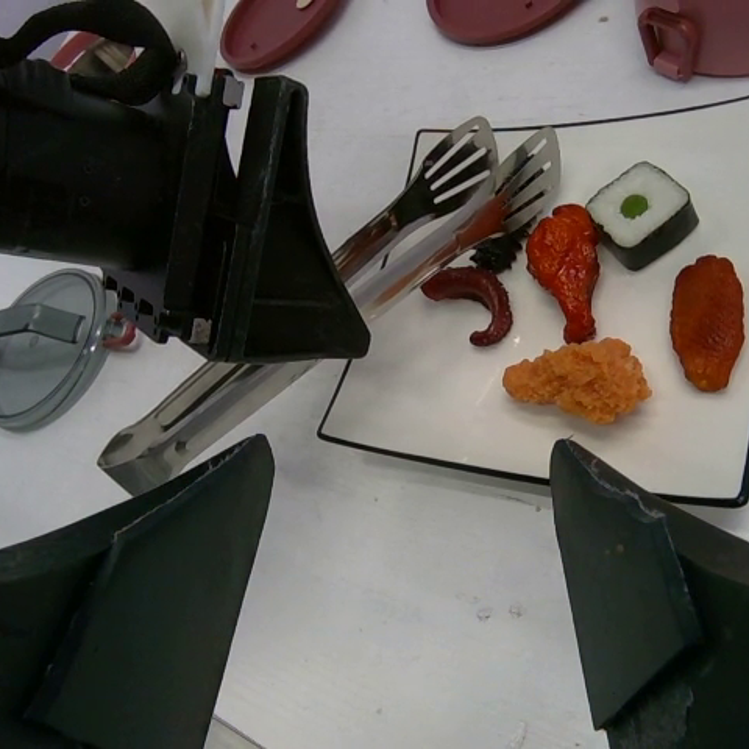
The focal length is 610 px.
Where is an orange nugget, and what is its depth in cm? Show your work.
Position in the image: (707, 303)
Edges: (670, 323), (743, 323)
Apparent span = 743 − 670 = 73 px
True span ≈ 3.1 cm
Depth = focal length × true span / apparent span = 610 × 3.1 / 73 = 25.9 cm
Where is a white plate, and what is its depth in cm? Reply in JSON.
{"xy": [423, 398], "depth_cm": 33.4}
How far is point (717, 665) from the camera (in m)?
0.064
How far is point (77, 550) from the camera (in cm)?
7.9
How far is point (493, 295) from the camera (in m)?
0.333
